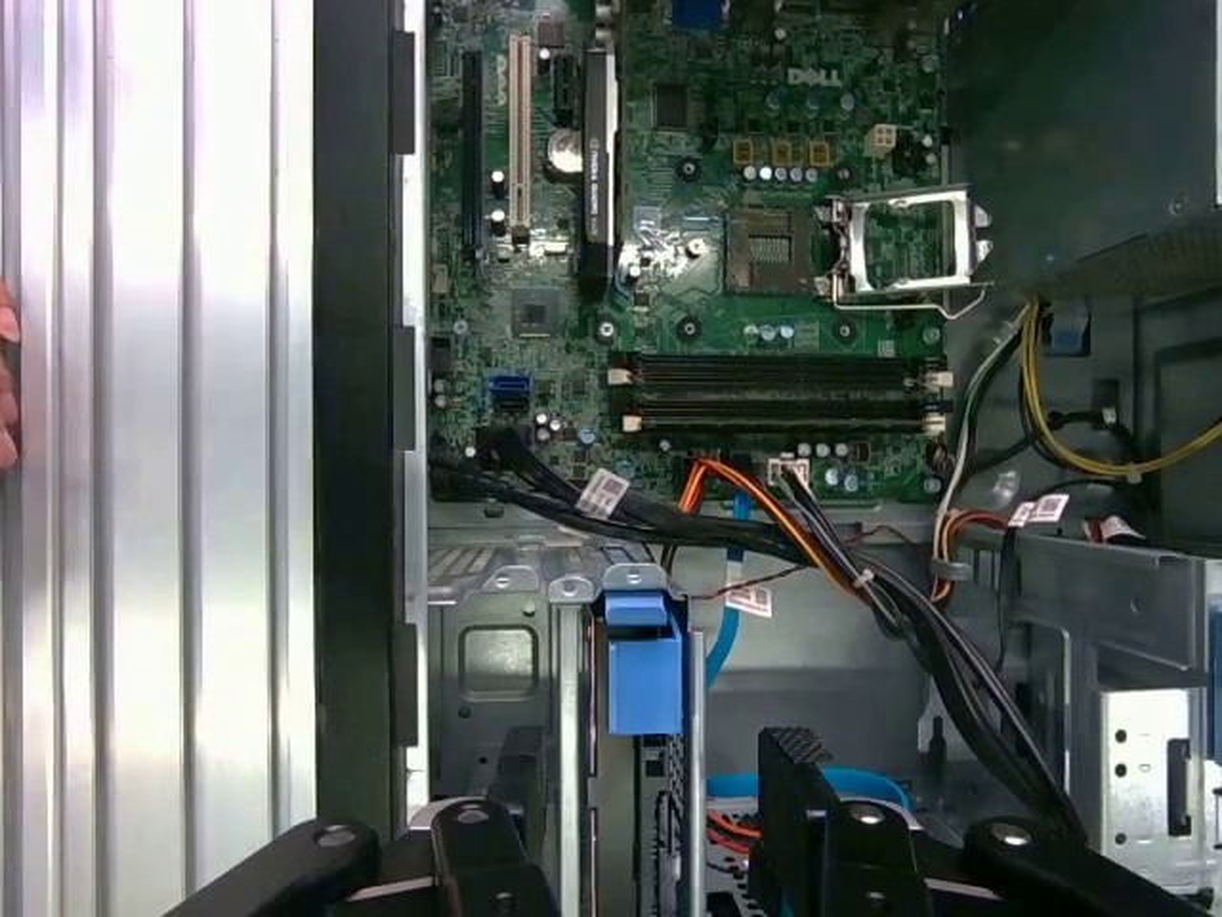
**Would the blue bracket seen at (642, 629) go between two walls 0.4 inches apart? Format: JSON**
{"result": false}

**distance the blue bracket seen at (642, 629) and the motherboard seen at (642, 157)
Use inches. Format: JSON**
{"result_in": 9}

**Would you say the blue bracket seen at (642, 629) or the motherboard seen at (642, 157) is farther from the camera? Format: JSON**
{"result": "motherboard"}

